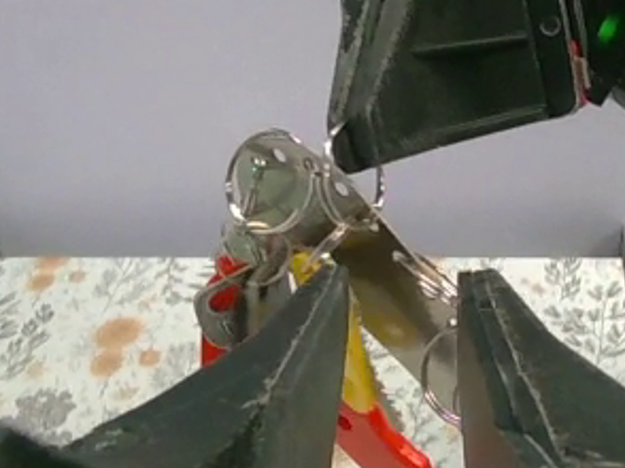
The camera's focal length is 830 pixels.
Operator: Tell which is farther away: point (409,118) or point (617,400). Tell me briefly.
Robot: Depth comparison of point (409,118) and point (617,400): the farther is point (409,118).
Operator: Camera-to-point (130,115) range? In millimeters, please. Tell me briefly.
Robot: From the lens, point (130,115) is about 883 millimetres away.
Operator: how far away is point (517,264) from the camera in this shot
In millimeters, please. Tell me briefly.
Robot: The range from the camera to point (517,264) is 809 millimetres.
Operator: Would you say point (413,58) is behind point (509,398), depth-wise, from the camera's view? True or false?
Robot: True
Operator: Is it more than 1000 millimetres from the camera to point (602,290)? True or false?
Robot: False
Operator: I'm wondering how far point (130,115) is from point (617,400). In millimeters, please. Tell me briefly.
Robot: Between point (617,400) and point (130,115), the distance is 840 millimetres.
